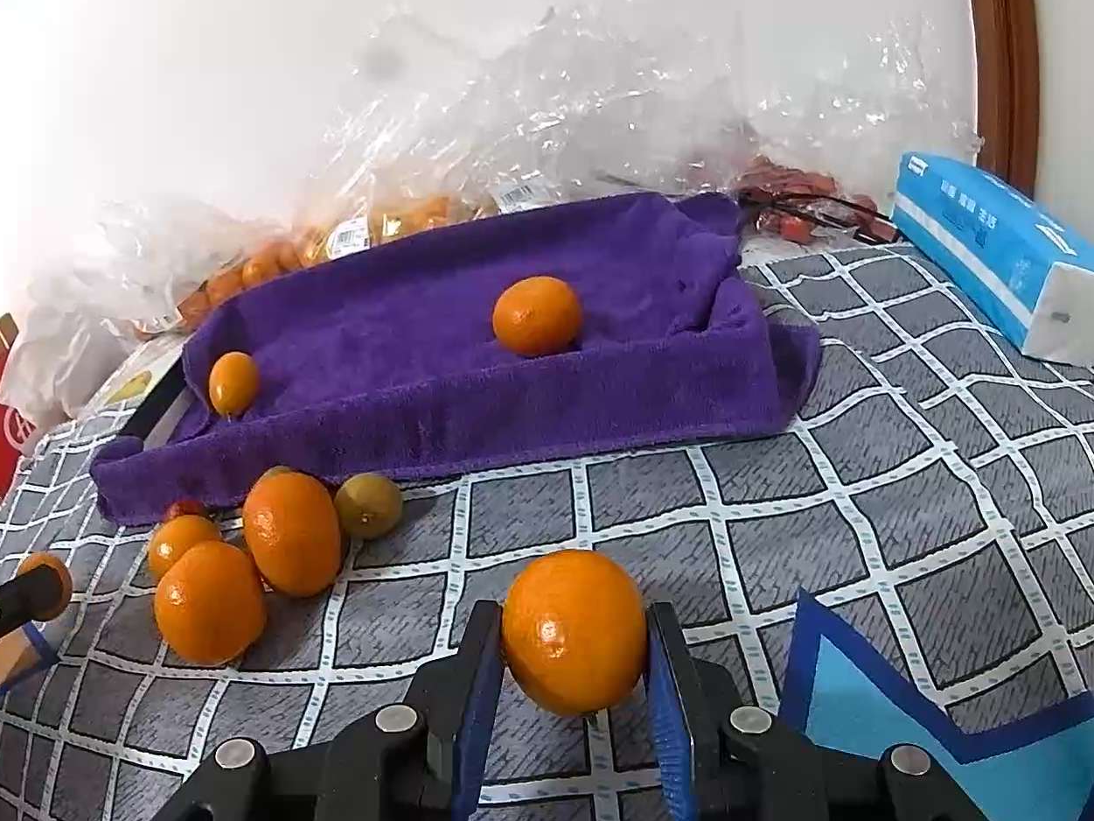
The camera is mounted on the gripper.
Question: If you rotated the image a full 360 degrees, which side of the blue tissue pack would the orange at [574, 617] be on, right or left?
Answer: left

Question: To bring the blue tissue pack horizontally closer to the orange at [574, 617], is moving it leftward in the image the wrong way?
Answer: no

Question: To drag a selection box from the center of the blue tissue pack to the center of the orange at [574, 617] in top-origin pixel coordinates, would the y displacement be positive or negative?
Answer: positive

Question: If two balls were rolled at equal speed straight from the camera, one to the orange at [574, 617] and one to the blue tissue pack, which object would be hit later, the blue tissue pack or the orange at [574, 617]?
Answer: the blue tissue pack

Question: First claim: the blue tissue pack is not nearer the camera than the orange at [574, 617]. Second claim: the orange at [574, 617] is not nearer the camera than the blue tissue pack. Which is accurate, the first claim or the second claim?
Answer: the first claim

